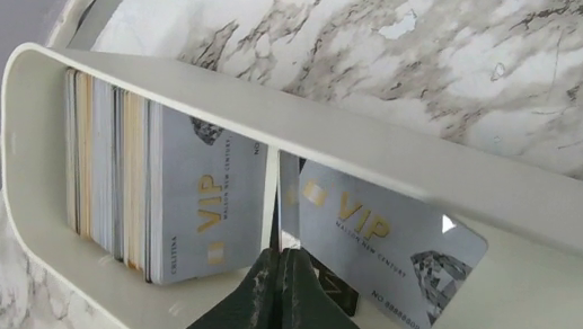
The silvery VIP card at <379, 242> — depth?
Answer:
Approx. 20.5 centimetres.
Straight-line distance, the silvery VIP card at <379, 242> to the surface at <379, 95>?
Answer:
Approx. 6.2 centimetres.
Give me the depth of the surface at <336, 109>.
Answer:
Approx. 21.5 centimetres.
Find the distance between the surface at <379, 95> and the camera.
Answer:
Approx. 20.5 centimetres.
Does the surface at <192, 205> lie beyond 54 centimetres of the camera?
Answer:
Nope.
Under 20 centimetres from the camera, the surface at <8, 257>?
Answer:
Nope.
